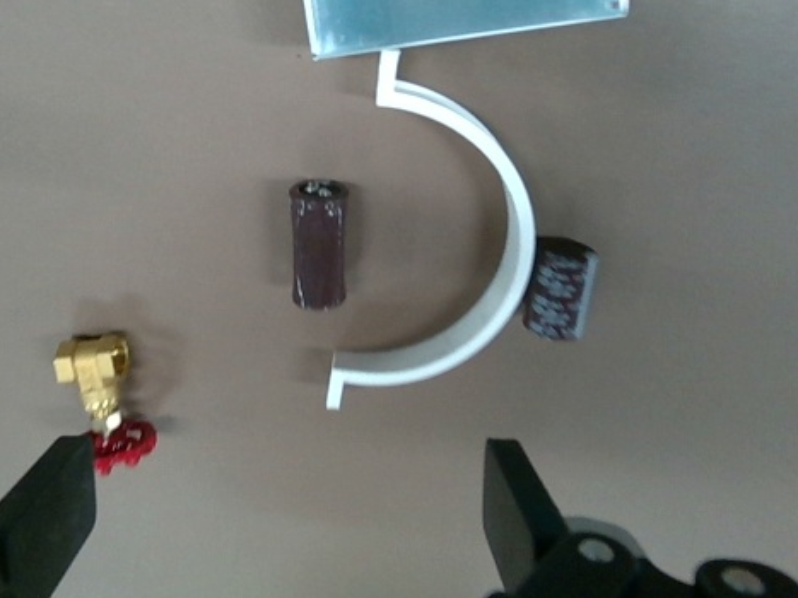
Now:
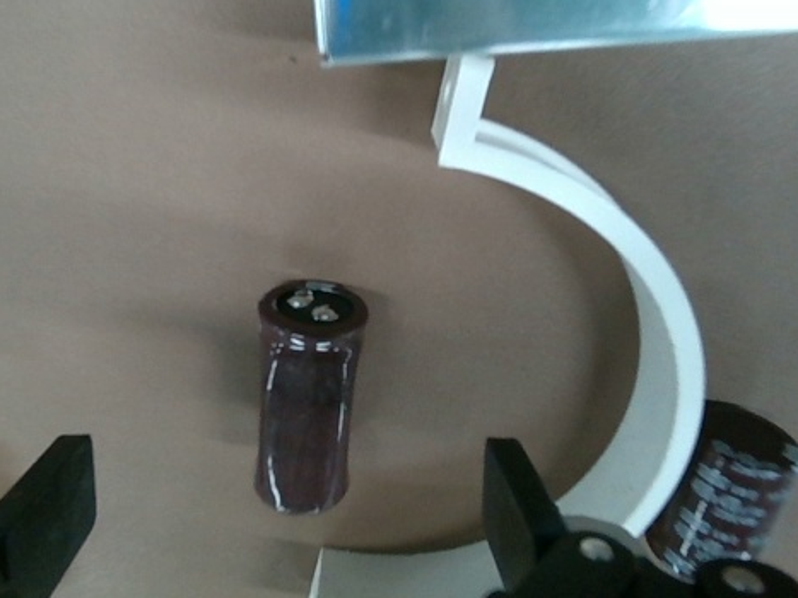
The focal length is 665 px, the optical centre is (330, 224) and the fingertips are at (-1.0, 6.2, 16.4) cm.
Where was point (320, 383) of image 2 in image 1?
[325, 229]
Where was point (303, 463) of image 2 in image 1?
[319, 279]
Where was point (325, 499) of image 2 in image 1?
[333, 300]
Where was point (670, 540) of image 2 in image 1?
[532, 316]
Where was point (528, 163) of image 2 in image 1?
[427, 102]
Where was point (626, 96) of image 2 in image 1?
[479, 62]
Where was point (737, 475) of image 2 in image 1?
[557, 268]
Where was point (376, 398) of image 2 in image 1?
[359, 248]
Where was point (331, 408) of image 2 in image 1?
[332, 243]
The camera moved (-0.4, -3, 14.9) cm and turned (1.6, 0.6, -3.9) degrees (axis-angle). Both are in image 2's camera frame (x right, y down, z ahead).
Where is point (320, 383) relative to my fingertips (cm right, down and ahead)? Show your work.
In image 1: (325, 229)
Lens distortion: small
Without the rotation = (325, 229) rotated by (-1.6, -0.6, 3.9) degrees = (317, 247)
Disparity in y = 247 - 383 = -136 px
Pixels from centre = 247 - 224 = 23 px
Depth = (focal length * move down - pixels from centre * move ahead) / disparity = (665 * (-3) - 23 * 14.9) / (-136) = (-1995 - 342.7) / (-136) = -2337.7 / (-136) = 17.2 cm
Right of the camera = (x - centre x) * depth / focal length = (320 - 330) * 17.2 / 665 = -0.3 cm
Down from the camera = (y - centre y) * depth / focal length = (383 - 224) * 17.2 / 665 = 4.1 cm
From the fingertips = (right, down, depth) - fingertips = (-0.3, 4.1, 17.2) - (-1.0, 6.2, 16.4) = (0.7, -2.1, 0.8) cm
Is that point where the fingertips would close? no
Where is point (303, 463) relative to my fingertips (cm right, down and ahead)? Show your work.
In image 1: (319, 279)
Lens distortion: small
Without the rotation = (319, 279) rotated by (-1.6, -0.6, 3.9) degrees = (308, 297)
Disparity in y = 297 - 463 = -166 px
Pixels from centre = 297 - 224 = 73 px
Depth = (focal length * move down - pixels from centre * move ahead) / disparity = (665 * (-3) - 73 * 14.9) / (-166) = (-1995 - 1087.7) / (-166) = -3082.7 / (-166) = 18.6 cm
Right of the camera = (x - centre x) * depth / focal length = (303 - 330) * 18.6 / 665 = -0.8 cm
Down from the camera = (y - centre y) * depth / focal length = (463 - 224) * 18.6 / 665 = 6.7 cm
From the fingertips = (right, down, depth) - fingertips = (-0.8, 6.7, 18.6) - (-1.0, 6.2, 16.4) = (0.2, 0.5, 2.2) cm
Is that point where the fingertips would close? no
